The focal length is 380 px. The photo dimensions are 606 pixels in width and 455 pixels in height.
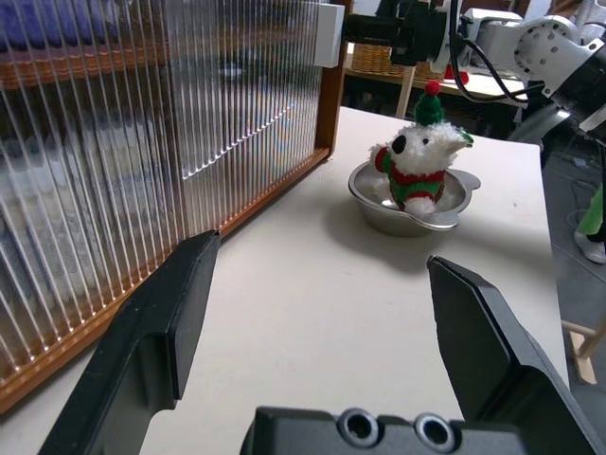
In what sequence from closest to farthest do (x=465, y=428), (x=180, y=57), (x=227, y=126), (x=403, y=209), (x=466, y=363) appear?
(x=465, y=428) → (x=466, y=363) → (x=180, y=57) → (x=227, y=126) → (x=403, y=209)

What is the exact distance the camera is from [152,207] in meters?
0.241

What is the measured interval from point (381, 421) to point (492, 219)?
1.330 ft

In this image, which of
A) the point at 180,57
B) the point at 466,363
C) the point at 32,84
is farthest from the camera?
the point at 180,57

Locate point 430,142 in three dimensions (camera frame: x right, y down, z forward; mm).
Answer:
(113, -77, 331)

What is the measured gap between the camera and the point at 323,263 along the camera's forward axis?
1.087 feet

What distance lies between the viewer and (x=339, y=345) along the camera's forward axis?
0.850 feet

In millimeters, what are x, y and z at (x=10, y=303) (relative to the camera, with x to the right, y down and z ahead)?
(-141, 36, 178)

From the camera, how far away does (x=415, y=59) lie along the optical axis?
0.379 meters

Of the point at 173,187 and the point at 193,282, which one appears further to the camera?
the point at 173,187

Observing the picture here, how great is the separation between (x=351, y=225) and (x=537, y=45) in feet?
0.773

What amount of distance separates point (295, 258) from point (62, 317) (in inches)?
7.20

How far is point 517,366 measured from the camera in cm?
6.8

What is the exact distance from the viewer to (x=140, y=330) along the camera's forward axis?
0.216 feet

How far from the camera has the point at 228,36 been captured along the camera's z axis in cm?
25.4

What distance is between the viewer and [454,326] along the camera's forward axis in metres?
0.092

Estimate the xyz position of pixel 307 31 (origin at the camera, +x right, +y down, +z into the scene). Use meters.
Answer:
(0.004, -0.182, 0.344)

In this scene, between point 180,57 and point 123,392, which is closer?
point 123,392

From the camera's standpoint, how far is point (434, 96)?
0.322 metres

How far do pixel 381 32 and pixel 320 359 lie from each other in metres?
0.315

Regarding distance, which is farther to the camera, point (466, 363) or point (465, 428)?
point (466, 363)

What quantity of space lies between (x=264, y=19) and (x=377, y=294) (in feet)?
0.762

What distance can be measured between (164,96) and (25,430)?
20.1 cm
